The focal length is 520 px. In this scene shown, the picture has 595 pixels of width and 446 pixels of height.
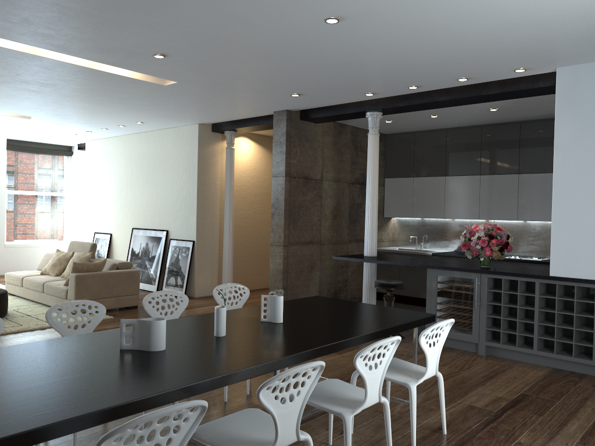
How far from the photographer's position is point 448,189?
8.67 meters

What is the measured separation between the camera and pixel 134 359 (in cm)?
263

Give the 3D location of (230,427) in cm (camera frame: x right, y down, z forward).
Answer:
(-33, 99, 250)

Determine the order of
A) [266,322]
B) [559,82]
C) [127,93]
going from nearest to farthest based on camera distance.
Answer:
[266,322] → [559,82] → [127,93]

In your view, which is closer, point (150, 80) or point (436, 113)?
point (150, 80)

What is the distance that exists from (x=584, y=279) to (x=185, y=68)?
4.51 m

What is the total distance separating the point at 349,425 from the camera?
8.89ft

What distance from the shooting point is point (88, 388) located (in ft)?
7.17

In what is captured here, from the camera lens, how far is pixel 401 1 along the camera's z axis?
11.8 ft

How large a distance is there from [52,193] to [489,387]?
11.0 meters

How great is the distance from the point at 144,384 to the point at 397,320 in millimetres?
2062

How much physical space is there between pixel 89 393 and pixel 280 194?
556cm

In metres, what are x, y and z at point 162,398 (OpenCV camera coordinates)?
(-0.56, 0.73, 2.16)

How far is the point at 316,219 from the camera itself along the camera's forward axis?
8033mm

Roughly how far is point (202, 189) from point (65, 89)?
2925 mm

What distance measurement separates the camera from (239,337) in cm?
313

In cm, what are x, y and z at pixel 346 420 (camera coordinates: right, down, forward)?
(26, 104, 272)

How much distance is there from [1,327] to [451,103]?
531cm

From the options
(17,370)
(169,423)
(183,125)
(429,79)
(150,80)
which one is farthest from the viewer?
(183,125)

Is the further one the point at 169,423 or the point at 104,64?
the point at 104,64

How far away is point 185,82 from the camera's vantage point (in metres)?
6.04

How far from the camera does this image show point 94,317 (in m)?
3.71

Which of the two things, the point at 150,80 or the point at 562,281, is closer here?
the point at 562,281
